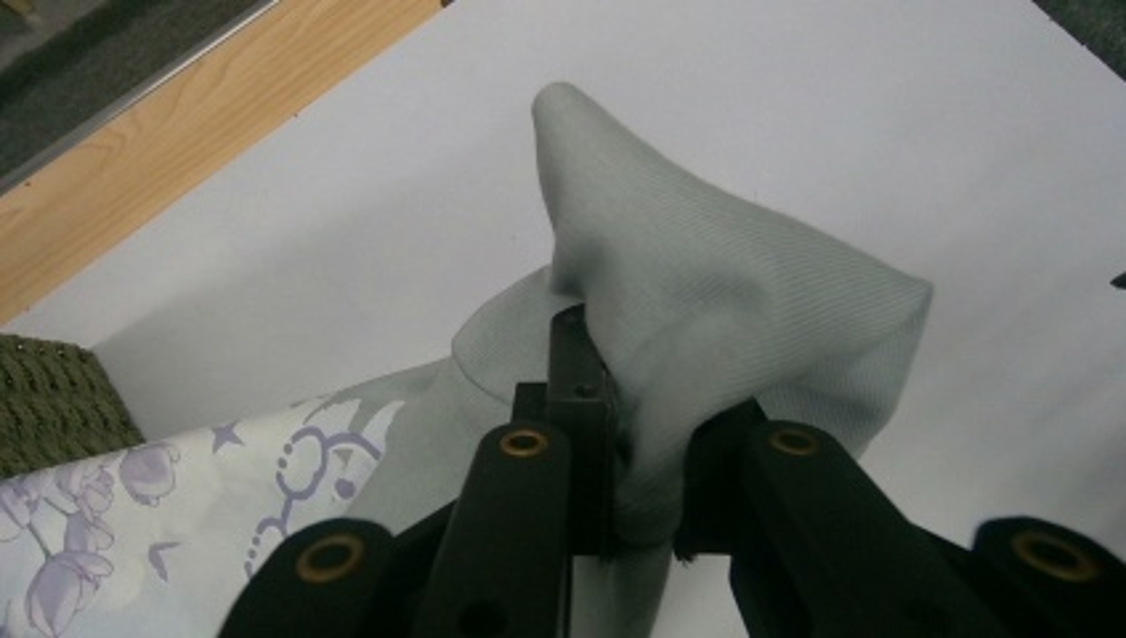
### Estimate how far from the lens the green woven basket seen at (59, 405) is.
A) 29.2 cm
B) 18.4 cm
A

